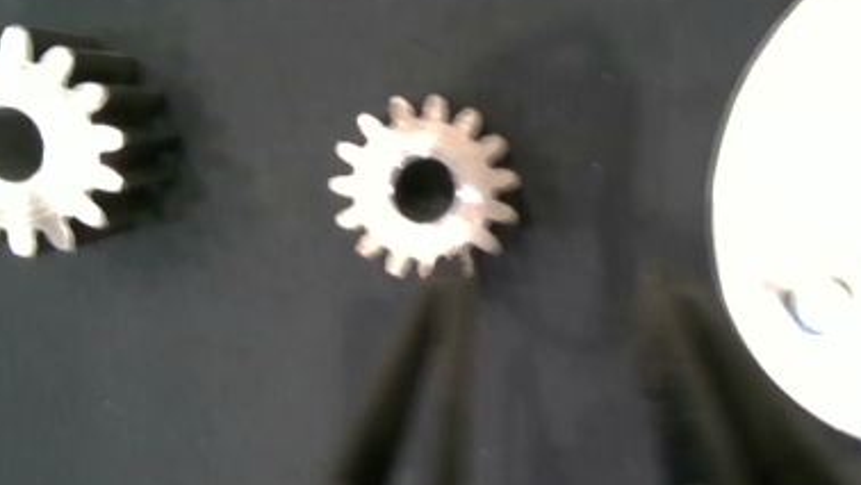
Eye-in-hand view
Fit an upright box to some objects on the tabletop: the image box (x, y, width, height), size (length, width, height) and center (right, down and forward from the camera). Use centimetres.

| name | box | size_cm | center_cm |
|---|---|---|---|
| silver metal gear | [328, 96, 191, 180] | [4.2, 3.9, 2.4] | [-0.1, -1.5, 18.5] |

